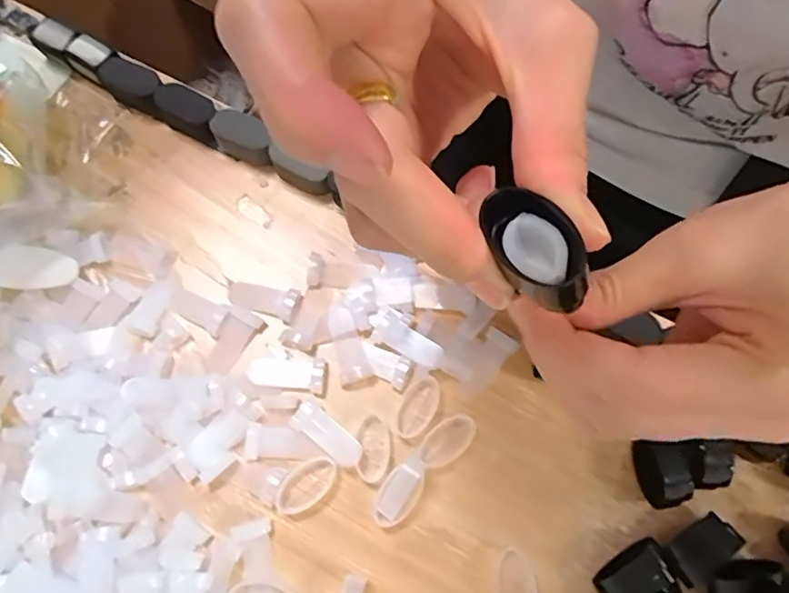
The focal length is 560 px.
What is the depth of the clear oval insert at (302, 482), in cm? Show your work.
Edge pixels: (278, 512), (331, 459)
Actual size: about 3.6 cm
Apparent size = sqrt((331 - 278)^2 + (512 - 459)^2) = 75 px
Depth = focal length * actual size / apparent size = 560 * 3.6 / 75 = 26.9 cm
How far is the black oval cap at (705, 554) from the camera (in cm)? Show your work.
Edge pixels: (737, 531), (687, 584)
Actual size: about 3.3 cm
Apparent size = sqrt((737 - 687)^2 + (584 - 531)^2) = 73 px
Depth = focal length * actual size / apparent size = 560 * 3.3 / 73 = 25.3 cm
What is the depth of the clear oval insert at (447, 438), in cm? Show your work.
Edge pixels: (422, 461), (473, 420)
Actual size: about 3.3 cm
Apparent size = sqrt((473 - 422)^2 + (461 - 420)^2) = 65 px
Depth = focal length * actual size / apparent size = 560 * 3.3 / 65 = 28.4 cm
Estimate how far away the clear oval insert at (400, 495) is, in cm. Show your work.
Edge pixels: (421, 460), (378, 524)
Actual size: about 3.7 cm
Apparent size = sqrt((421 - 378)^2 + (524 - 460)^2) = 77 px
Depth = focal length * actual size / apparent size = 560 * 3.7 / 77 = 26.9 cm
